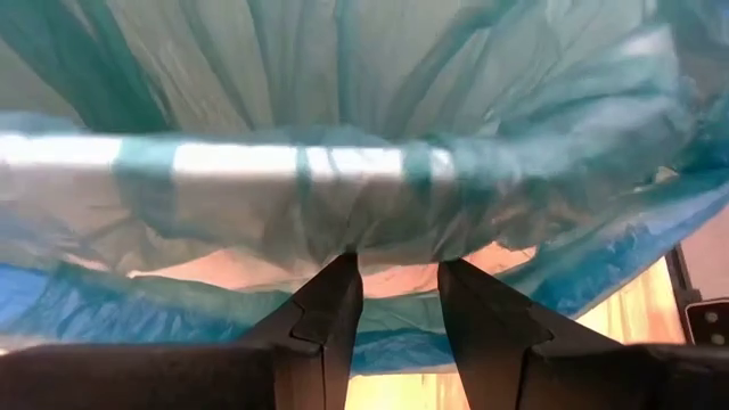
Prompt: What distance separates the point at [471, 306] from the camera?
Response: Close to 8.1 centimeters.

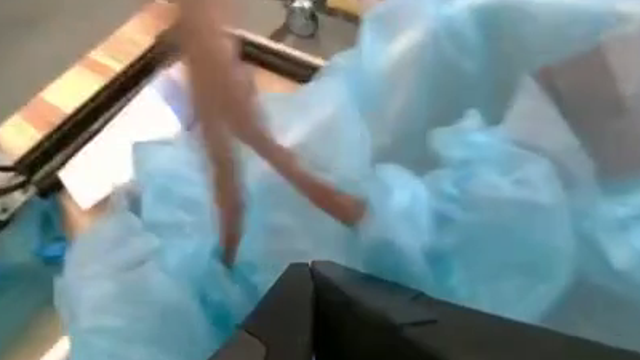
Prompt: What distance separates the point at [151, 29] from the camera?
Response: Close to 71.3 centimeters.

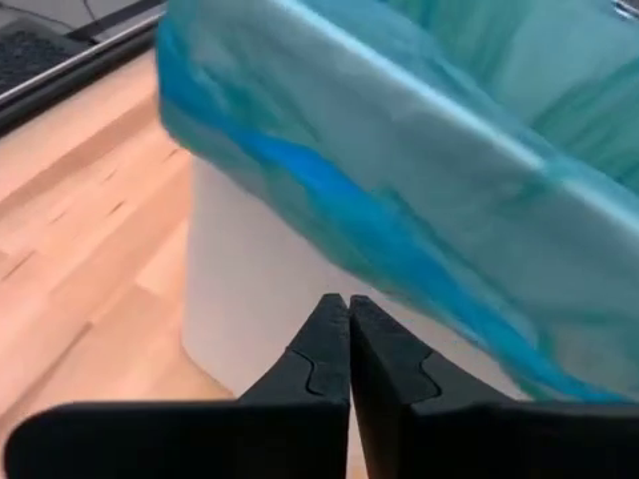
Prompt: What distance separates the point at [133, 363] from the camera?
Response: Close to 31.6 centimeters.

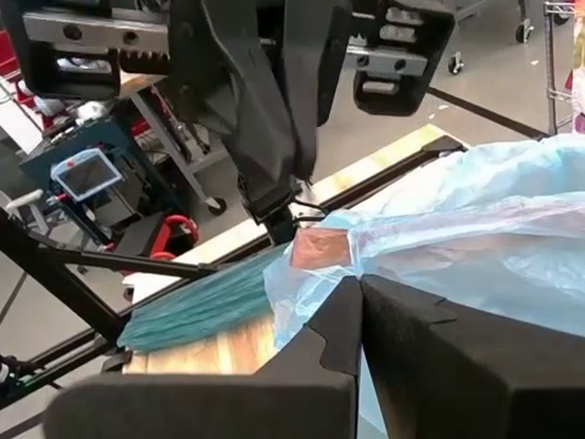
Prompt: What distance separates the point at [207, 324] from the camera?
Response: Close to 66.1 centimeters.

